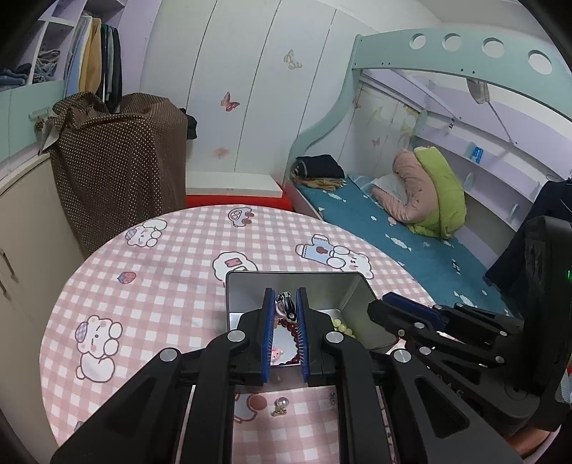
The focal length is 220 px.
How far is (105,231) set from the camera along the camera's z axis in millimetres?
677

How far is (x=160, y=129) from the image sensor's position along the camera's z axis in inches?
24.95

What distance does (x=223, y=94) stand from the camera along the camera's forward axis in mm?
1154

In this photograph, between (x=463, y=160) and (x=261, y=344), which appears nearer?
(x=261, y=344)

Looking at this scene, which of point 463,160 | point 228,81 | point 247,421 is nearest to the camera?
point 247,421

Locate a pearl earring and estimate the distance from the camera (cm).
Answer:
[281,405], 15.9 cm

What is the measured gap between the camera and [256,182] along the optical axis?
1.438 m

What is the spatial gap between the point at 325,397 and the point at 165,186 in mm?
853

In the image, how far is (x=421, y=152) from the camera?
4.177 feet

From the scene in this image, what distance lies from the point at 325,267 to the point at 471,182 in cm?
163.4

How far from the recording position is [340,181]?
150.7 centimetres

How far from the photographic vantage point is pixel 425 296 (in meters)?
0.328

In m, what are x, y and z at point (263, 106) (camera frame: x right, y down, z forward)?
(-0.159, -0.895, 1.286)

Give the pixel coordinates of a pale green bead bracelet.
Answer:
(341, 325)

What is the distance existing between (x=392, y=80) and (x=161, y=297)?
2.003 metres

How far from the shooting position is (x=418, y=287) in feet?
1.132

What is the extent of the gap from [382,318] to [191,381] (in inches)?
5.30

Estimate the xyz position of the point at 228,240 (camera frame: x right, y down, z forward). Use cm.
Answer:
(-9.3, 0.1, 34.2)

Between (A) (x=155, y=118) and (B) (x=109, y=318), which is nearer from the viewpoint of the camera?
(B) (x=109, y=318)

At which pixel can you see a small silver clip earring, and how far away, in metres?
(285, 303), 0.130 metres
